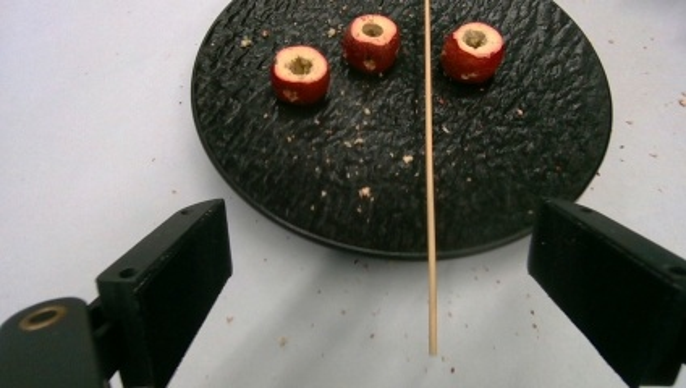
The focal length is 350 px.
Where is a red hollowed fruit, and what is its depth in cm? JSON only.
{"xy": [473, 52], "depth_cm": 17.4}
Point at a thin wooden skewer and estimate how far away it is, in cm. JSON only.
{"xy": [429, 194], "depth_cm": 15.3}
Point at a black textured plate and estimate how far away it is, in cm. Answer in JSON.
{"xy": [322, 162], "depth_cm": 16.4}
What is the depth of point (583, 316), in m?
0.078
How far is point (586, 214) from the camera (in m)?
0.081
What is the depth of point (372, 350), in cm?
14.0
